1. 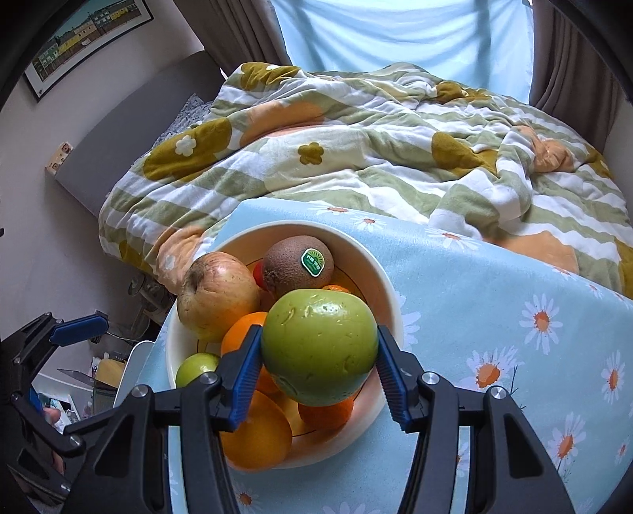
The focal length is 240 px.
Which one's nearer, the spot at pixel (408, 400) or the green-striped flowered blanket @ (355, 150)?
spot at pixel (408, 400)
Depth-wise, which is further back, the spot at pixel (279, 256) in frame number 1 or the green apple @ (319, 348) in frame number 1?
spot at pixel (279, 256) in frame number 1
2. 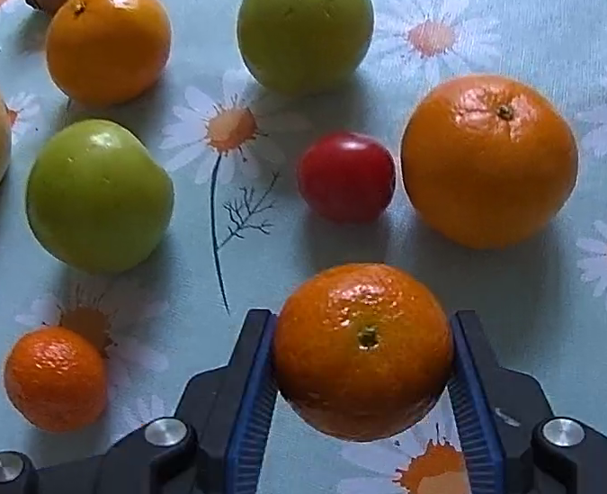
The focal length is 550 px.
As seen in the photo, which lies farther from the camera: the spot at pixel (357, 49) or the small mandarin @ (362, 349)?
spot at pixel (357, 49)
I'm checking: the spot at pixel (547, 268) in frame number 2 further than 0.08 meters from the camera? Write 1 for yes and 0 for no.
1
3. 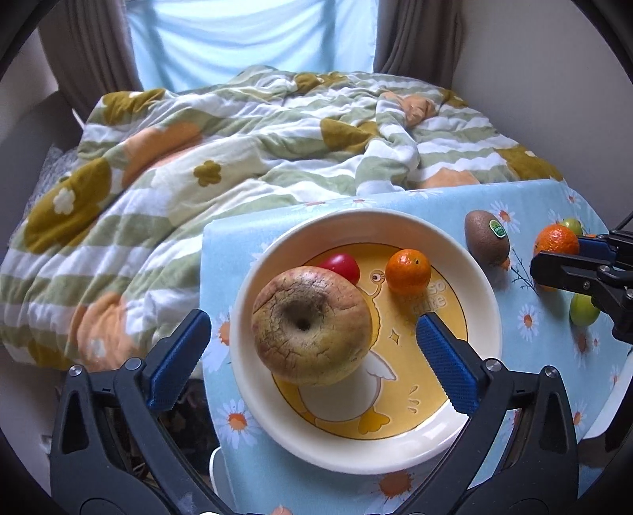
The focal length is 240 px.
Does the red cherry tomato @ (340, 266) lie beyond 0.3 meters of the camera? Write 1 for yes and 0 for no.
0
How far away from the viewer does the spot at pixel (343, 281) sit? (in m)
0.136
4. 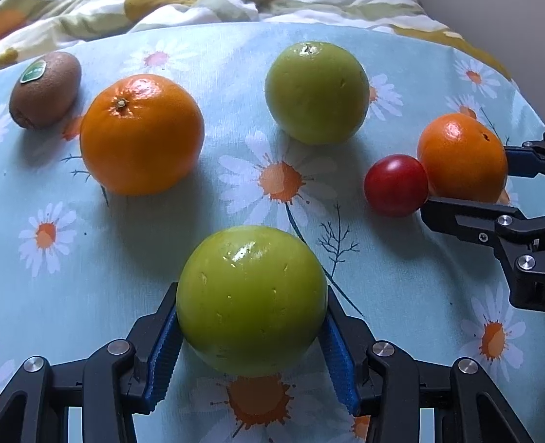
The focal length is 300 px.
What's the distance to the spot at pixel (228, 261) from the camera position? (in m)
0.082
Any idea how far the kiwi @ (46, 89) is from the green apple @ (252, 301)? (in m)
0.172
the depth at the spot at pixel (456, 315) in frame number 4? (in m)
0.134
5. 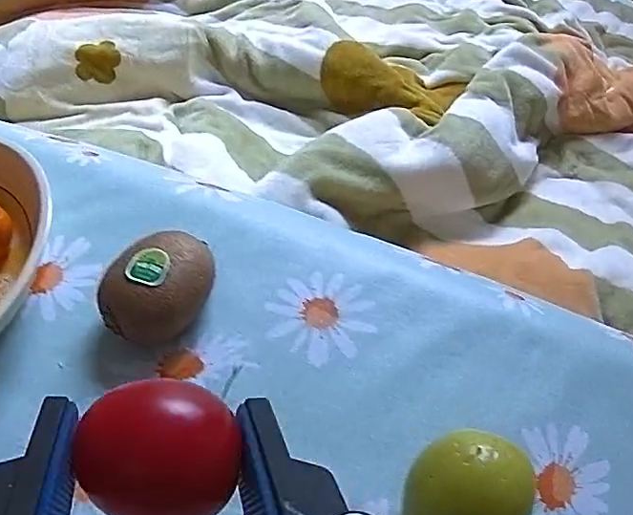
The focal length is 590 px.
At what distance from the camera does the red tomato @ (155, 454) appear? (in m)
0.101
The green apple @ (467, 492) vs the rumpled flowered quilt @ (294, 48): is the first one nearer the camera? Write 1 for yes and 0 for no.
1
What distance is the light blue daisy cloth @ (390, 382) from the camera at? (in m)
0.278
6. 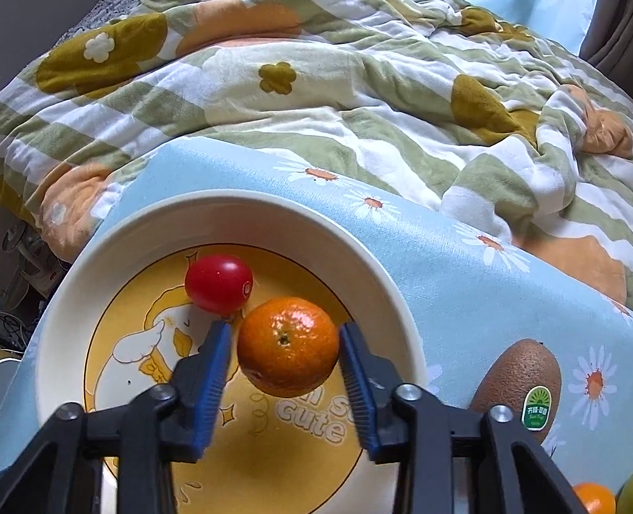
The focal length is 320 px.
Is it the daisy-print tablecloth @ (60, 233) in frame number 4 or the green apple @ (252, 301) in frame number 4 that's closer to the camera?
green apple
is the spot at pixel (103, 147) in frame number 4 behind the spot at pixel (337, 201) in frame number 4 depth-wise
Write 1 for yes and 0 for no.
0
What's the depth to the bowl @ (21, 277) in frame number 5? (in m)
0.258
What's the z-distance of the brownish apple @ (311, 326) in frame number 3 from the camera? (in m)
0.121
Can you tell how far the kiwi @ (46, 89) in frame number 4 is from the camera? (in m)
0.130
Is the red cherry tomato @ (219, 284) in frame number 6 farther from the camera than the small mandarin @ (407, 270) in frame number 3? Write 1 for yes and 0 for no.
0
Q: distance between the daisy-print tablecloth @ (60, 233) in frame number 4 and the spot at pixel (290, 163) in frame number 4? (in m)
0.129
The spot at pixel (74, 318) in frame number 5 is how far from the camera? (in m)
0.288
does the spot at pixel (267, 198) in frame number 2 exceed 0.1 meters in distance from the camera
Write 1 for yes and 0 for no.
1
